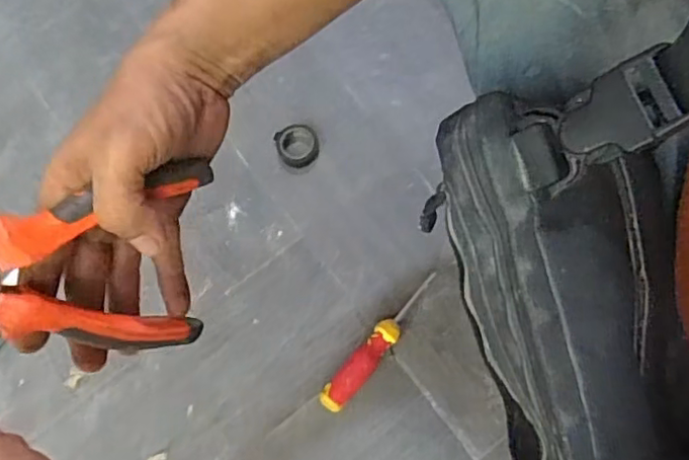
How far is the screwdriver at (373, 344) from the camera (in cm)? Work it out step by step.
Edges: (436, 273), (324, 407)
Physical size across the line of sight: about 18.4 cm
Size in the image = sqrt((436 - 324)^2 + (407 - 273)^2) = 175 px
Focal length: about 630 px
Depth = focal length * physical size / size in the image = 630 * 18.4 / 175 = 66.2 cm
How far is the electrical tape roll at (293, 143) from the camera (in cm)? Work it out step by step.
Edges: (275, 146), (320, 146)
Physical size across the line of sight: about 5.2 cm
Size in the image = 320 - 275 = 45 px
Depth = focal length * physical size / size in the image = 630 * 5.2 / 45 = 72.8 cm
